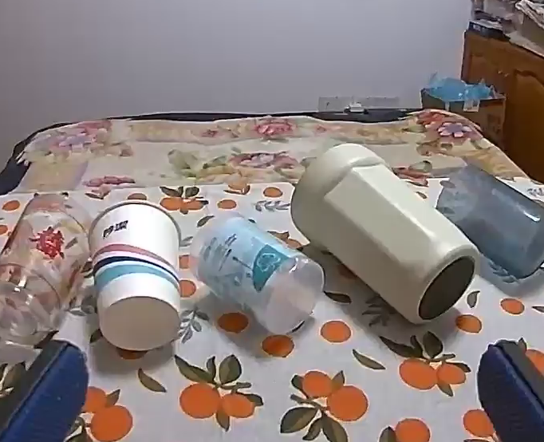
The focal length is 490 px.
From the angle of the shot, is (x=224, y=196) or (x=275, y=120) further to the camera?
(x=275, y=120)

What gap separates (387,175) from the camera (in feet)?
1.174

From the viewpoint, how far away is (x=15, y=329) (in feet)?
0.936

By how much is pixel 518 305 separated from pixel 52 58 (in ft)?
7.195

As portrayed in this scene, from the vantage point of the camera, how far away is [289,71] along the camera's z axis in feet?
7.291

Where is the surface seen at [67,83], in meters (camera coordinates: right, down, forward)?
(-0.951, -0.630, 2.067)

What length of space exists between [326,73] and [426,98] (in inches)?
19.39

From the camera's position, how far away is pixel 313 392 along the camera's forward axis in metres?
0.276

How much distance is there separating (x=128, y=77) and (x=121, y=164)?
1.112m

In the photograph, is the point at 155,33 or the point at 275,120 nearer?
the point at 275,120

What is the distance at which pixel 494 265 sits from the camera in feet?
1.299

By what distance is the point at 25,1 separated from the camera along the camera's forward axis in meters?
1.841

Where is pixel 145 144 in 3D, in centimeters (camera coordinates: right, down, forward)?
(-34.4, -20.5, 128.9)

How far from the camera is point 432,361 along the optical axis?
11.77 inches

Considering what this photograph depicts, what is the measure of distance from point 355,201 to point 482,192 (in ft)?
0.427

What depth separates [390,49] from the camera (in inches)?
88.14

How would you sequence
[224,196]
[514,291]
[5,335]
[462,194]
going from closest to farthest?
1. [5,335]
2. [514,291]
3. [462,194]
4. [224,196]

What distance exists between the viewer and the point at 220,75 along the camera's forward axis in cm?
218.0

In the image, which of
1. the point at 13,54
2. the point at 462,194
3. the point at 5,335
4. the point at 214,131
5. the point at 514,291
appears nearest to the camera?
the point at 5,335

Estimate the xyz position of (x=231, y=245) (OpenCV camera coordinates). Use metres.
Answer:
(-0.026, 0.016, 0.321)

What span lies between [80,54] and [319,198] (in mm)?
2021

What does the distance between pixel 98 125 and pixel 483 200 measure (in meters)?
1.228

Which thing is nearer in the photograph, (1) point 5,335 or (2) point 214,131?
(1) point 5,335
